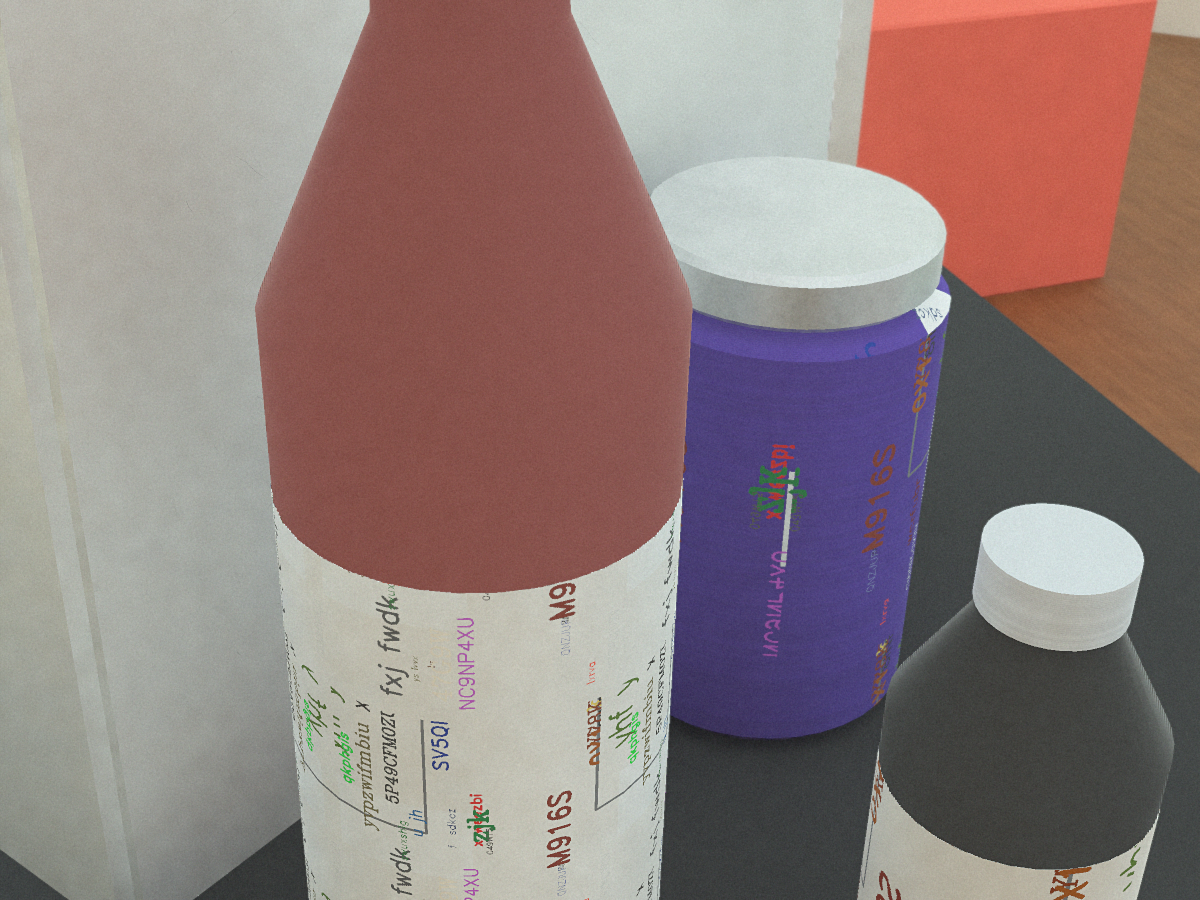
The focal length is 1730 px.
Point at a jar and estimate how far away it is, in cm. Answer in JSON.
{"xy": [800, 436], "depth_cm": 42.6}
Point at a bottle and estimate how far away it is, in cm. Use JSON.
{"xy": [1024, 729], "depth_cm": 32.6}
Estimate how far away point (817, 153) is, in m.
0.560
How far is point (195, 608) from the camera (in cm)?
39.4
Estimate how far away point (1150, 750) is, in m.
0.334
